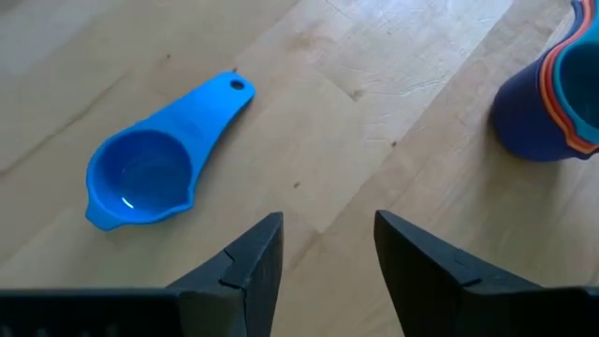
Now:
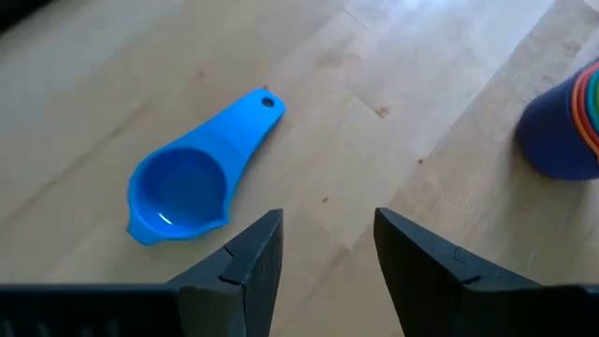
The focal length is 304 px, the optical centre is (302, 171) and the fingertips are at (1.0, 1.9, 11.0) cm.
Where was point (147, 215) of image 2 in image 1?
[106, 200]
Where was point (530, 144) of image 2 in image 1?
[503, 126]
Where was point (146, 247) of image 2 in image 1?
[106, 232]
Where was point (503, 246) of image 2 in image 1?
[476, 228]
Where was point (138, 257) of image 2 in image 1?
[99, 243]
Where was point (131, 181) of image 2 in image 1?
[90, 165]
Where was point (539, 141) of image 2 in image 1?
[511, 123]
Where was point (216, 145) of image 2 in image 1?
[180, 128]
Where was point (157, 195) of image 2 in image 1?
[118, 179]
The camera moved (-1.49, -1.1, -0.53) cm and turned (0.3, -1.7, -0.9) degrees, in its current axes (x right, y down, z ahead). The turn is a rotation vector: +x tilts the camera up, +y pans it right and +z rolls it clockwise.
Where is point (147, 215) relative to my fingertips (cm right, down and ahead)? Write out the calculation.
Match in image 1: (106, 200)
Lens distortion: small
Without the rotation = (106, 200) rotated by (-0.3, 1.7, 0.9) degrees = (118, 198)
Shift in x = 118 − 147 = -29 px
Pixels from centre = 118 − 302 = -184 px
Depth = (focal length × move right − pixels from centre × move ahead) ÷ shift = (304 × (-1.49) − (-184) × (-0.53)) ÷ (-29) = (-452.96 − 97.52) ÷ (-29) = -550.48 ÷ (-29) = 19.0 cm
Right of the camera = (x − centre x) × depth ÷ focal length = (147 − 302) × 19.0 ÷ 304 = -9.7 cm
Down from the camera = (y − centre y) × depth ÷ focal length = (215 − 171) × 19.0 ÷ 304 = 2.8 cm
From the fingertips = (right, down, depth) − fingertips = (-9.7, 2.8, 19.0) − (1.0, 1.9, 11.0) = (-10.7, 0.9, 8.0) cm
Would the fingertips close on that exact spot? no
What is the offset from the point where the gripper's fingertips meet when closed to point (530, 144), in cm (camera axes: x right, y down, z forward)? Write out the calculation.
Match in image 1: (503, 126)
Lens distortion: small
Without the rotation = (503, 126) rotated by (-0.3, 1.7, 0.9) degrees = (517, 130)
Shift in y = 130 − 144 = -14 px
Pixels from centre = 130 − 171 = -41 px
Depth = (focal length × move down − pixels from centre × move ahead) ÷ shift = (304 × (-1.1) − (-41) × (-0.53)) ÷ (-14) = (-334.4 − 21.73) ÷ (-14) = -356.13 ÷ (-14) = 25.4 cm
Right of the camera ≈ 19.3 cm
Down from the camera ≈ -2.3 cm
From the fingertips = (right, down, depth) − fingertips = (19.3, -2.3, 25.4) − (1.0, 1.9, 11.0) = (18.3, -4.2, 14.4) cm
Would the fingertips close on that exact spot? no
